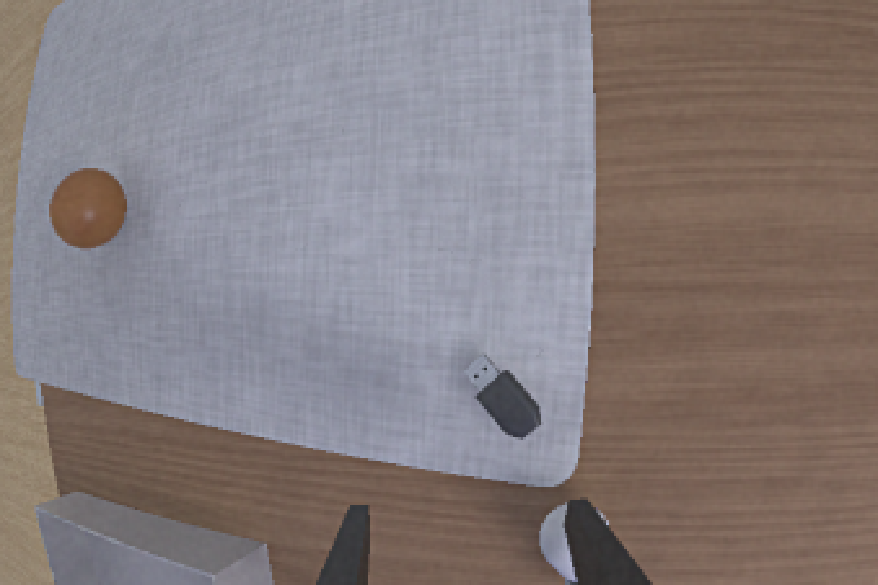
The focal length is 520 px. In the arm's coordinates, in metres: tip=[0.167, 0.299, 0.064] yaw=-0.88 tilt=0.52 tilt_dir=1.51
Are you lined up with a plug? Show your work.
Plug: pixel (503, 397)
Going straight down, the gripper lands at: (516, 455)
Error right in the picture ≈ -0.004 m
Error up in the picture ≈ 0.028 m
Picture right, in the arm's axes = (cos(yaw), sin(yaw)) = (cos(-0.88), sin(-0.88)) = (0.637, -0.771)
Picture up, in the arm's axes = (-sin(yaw), cos(yaw)) = (0.771, 0.637)
Move = error right × picture right + error up × picture up = -0.004 × (0.637, -0.771) + 0.028 × (0.771, 0.637) = (0.019, 0.021) m
Target = tip + move = (0.167, 0.299) + (0.019, 0.021) = (0.186, 0.320) m
Distance to move = √(0.019² + 0.021²) = 0.028 m
Lined up (within 0.02 m)? 0.028 ≥ 0.02, so no
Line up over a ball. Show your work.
Ball: pixel (89, 208)
Going straight down, the gripper lands at: (516, 455)
Error right in the picture ≈ -0.257 m
Error up in the picture ≈ 0.136 m
Picture right, in the arm's axes = (cos(yaw), sin(yaw)) = (cos(-0.88), sin(-0.88)) = (0.637, -0.771)
Picture up, in the arm's axes = (-sin(yaw), cos(yaw)) = (0.771, 0.637)
Move = error right × picture right + error up × picture up = -0.257 × (0.637, -0.771) + 0.136 × (0.771, 0.637) = (-0.059, 0.285) m
Target = tip + move = (0.167, 0.299) + (-0.059, 0.285) = (0.108, 0.584) m
Distance to move = √((-0.059)² + 0.285²) = 0.291 m
Already lined up (within 0.02 m)? 0.291 ≥ 0.02, so no
